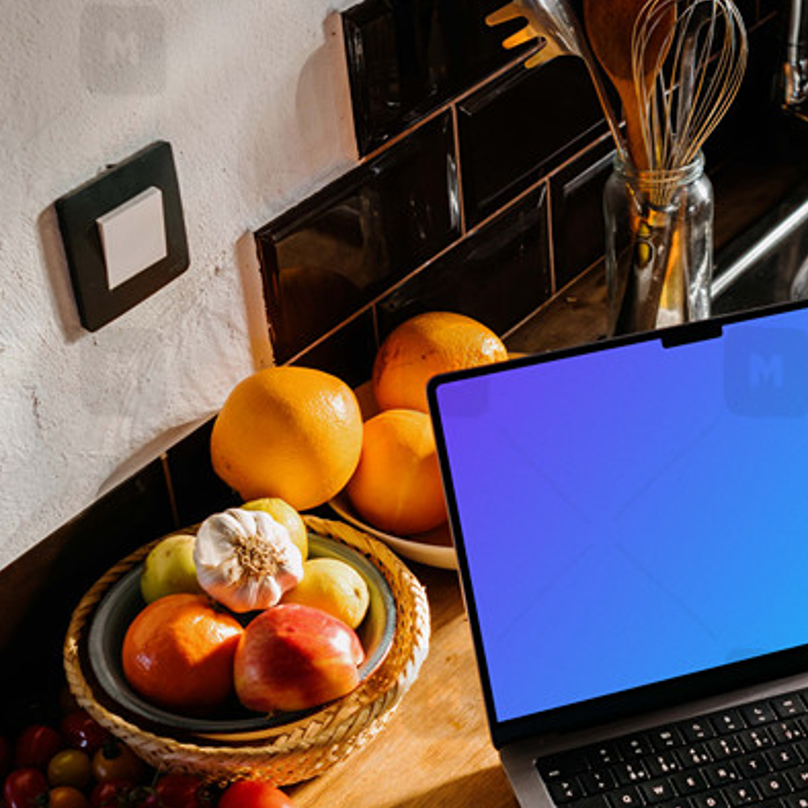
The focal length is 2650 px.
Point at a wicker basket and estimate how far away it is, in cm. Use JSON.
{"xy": [286, 737], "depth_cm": 146.4}
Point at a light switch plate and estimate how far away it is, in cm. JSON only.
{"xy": [126, 232], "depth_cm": 149.8}
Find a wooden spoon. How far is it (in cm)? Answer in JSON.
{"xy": [618, 27], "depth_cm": 160.3}
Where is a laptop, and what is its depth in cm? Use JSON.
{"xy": [761, 657], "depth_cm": 154.5}
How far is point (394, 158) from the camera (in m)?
1.685
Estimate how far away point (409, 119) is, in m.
1.687
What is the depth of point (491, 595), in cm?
147.7
